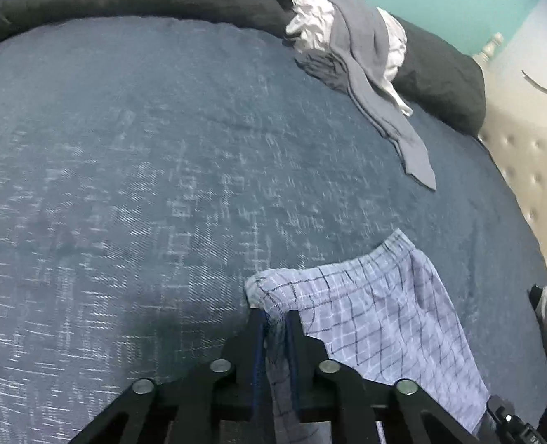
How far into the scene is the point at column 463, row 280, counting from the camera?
25.6 centimetres

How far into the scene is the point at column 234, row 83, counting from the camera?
29.2 centimetres

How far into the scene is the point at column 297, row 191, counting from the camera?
21.9 centimetres

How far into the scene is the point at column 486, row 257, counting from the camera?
32.9 centimetres

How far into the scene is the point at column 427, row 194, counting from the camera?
33.9 centimetres

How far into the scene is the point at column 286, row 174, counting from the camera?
22.7 centimetres

